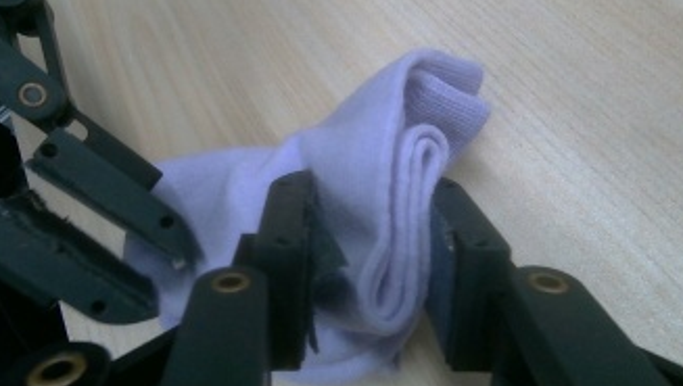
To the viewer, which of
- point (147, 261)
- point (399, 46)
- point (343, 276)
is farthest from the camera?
point (399, 46)

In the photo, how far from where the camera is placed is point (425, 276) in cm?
8.0

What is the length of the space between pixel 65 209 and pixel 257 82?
0.082 m

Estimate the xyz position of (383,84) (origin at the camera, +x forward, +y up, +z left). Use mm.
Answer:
(84, 20, -8)

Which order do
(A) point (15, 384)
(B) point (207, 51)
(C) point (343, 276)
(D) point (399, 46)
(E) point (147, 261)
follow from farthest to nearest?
1. (B) point (207, 51)
2. (D) point (399, 46)
3. (E) point (147, 261)
4. (C) point (343, 276)
5. (A) point (15, 384)

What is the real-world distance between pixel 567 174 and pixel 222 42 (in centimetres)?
11.7

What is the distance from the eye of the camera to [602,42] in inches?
4.68

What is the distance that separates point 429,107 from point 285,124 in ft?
0.196

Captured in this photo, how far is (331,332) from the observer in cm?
8.8

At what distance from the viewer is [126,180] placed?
86 mm

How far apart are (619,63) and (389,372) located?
9.5 cm

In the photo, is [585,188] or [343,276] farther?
[585,188]

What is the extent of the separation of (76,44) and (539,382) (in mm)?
201

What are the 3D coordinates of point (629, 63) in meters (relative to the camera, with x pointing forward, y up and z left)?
(0.115, 0.032, -0.072)

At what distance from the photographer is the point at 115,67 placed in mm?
169

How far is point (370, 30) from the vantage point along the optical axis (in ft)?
0.460

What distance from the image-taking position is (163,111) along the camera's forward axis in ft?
0.509

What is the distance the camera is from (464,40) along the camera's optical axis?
0.427 ft

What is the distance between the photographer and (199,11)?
0.540 feet

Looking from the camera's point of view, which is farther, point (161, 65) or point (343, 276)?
point (161, 65)

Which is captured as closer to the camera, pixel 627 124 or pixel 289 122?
pixel 627 124

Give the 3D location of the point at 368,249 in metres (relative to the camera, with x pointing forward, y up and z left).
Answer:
(0.078, -0.010, -0.005)

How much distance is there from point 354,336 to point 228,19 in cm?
12.2
